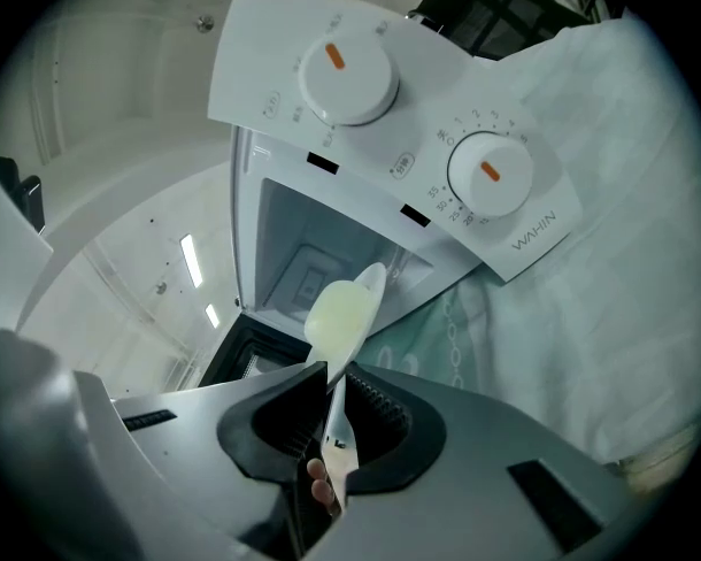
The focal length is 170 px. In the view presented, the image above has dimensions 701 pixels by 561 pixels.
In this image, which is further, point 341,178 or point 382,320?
point 382,320

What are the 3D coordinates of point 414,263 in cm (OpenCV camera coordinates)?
(7.6, -2.0, 20.1)

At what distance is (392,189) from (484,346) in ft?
0.480

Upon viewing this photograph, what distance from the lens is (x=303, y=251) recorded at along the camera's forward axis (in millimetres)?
480

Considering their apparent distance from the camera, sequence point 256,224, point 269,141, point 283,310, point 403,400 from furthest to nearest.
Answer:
point 283,310
point 256,224
point 269,141
point 403,400

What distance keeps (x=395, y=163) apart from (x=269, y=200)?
127 millimetres

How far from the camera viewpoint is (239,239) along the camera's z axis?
0.176 meters

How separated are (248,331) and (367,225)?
307mm

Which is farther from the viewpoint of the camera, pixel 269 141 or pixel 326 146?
pixel 269 141

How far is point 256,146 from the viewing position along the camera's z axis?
100 millimetres

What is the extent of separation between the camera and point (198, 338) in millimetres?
3660

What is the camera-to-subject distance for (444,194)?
8.5cm

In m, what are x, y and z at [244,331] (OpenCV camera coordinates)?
(-0.207, 0.102, 0.301)

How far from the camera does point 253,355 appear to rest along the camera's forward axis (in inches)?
11.67

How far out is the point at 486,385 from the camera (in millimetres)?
109

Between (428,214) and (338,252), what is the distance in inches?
16.52

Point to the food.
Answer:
(339, 308)

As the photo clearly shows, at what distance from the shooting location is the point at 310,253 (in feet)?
1.612
